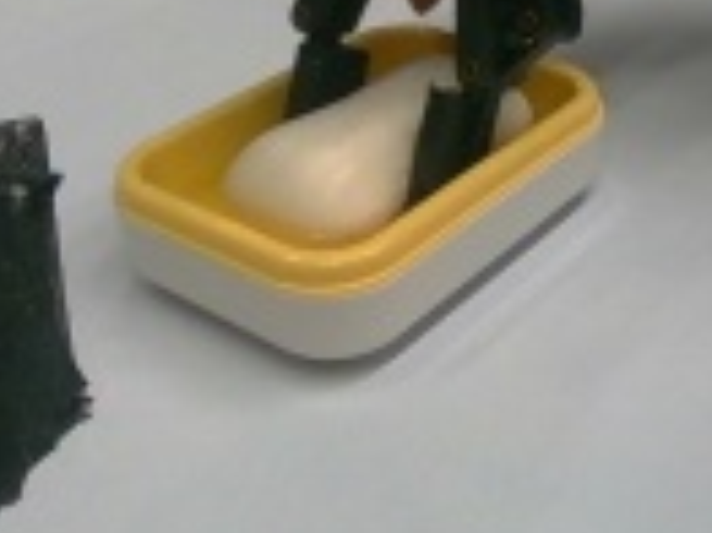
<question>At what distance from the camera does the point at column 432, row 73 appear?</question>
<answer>0.355m</answer>
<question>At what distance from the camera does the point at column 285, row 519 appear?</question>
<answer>0.273m</answer>
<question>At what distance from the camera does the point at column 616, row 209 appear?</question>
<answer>0.361m</answer>
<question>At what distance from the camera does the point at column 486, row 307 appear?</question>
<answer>0.327m</answer>
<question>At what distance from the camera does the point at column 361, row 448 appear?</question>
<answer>0.288m</answer>
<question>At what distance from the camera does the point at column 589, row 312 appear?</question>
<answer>0.321m</answer>
